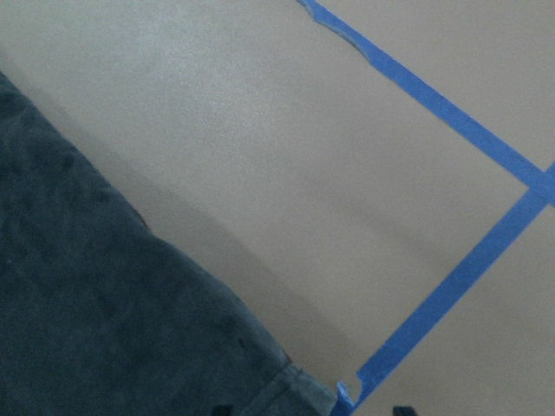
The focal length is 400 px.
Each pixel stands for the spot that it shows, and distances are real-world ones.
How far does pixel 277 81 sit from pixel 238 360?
0.463ft

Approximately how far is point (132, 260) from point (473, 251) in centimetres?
15.9

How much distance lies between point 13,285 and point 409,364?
196 millimetres

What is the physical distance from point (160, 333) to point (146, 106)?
12.3 cm

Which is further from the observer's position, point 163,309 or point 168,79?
point 168,79

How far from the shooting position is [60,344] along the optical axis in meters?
0.19

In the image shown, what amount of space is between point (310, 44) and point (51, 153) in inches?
5.97

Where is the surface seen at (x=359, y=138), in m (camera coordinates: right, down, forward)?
(0.041, -0.034, 0.201)

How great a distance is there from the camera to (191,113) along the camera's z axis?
0.22 meters

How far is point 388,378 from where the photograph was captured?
173 mm

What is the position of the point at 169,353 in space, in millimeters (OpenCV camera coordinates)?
(-49, 66, 181)

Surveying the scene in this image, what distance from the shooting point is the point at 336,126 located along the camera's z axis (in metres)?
0.20

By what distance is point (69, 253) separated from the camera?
202 millimetres

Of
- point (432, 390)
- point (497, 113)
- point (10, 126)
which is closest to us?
point (432, 390)

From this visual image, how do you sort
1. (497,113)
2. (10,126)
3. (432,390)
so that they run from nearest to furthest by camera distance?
1. (432,390)
2. (497,113)
3. (10,126)

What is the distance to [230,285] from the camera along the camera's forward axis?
193 mm

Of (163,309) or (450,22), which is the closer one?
(163,309)

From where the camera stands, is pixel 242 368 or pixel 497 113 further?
pixel 497 113

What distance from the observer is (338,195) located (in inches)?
7.71

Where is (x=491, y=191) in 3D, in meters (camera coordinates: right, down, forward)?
(0.099, -0.007, 0.186)

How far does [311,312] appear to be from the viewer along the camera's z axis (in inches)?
7.25

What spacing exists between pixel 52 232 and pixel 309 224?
13.2 cm

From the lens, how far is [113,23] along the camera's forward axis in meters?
0.24
